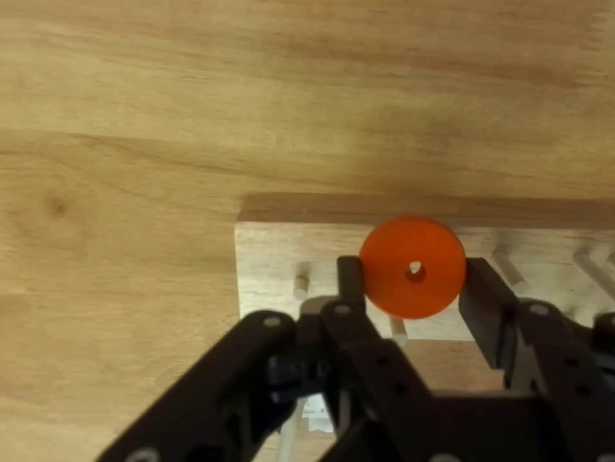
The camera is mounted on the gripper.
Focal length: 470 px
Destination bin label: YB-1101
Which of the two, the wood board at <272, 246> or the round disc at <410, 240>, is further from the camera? the wood board
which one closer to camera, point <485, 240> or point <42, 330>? point <485, 240>
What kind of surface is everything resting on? A light brown wood-grain surface
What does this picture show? A black robotic gripper holds a round orange piece with a hole in it above a pale wooden block with pegs, on a wood-grain surface.
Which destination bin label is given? YB-1101
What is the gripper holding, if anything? A round orange piece with a hole
